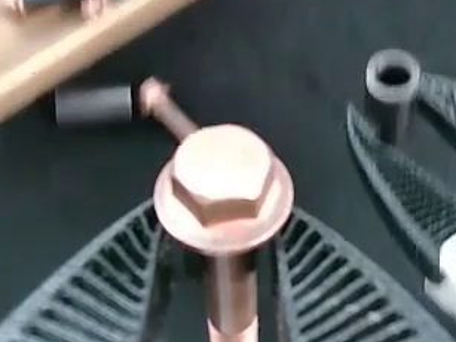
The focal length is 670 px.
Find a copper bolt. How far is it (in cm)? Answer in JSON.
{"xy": [223, 189], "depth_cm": 11.0}
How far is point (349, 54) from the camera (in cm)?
36.1
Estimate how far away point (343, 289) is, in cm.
10.3
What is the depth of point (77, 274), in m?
0.10
